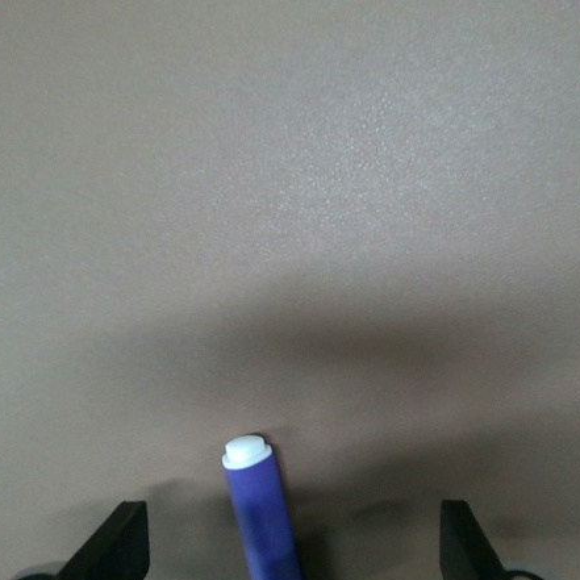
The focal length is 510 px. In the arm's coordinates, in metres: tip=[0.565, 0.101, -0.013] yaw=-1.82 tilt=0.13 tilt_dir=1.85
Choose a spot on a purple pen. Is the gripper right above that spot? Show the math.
Purple pen: at (266, 537)
Where the gripper would land: (294, 514)
Error right in the image: about -0.006 m
Error up in the image: about -0.001 m
Image right, in the arm's axes = (cos(yaw), sin(yaw)) = (cos(-1.82), sin(-1.82)) = (-0.247, -0.969)
Image up, in the arm's axes = (-sin(yaw), cos(yaw)) = (0.969, -0.247)
Move = error right * image right + error up * image up = -0.006 * (-0.247, -0.969) + (-0.001) * (0.969, -0.247) = (0.001, 0.006) m
Target = tip + move = (0.565, 0.101) + (0.001, 0.006) = (0.566, 0.107) m
Distance to move = sqrt(0.001^2 + 0.006^2) = 0.006 m
Lined up (within 0.02 m)? 0.006 < 0.02, so yes
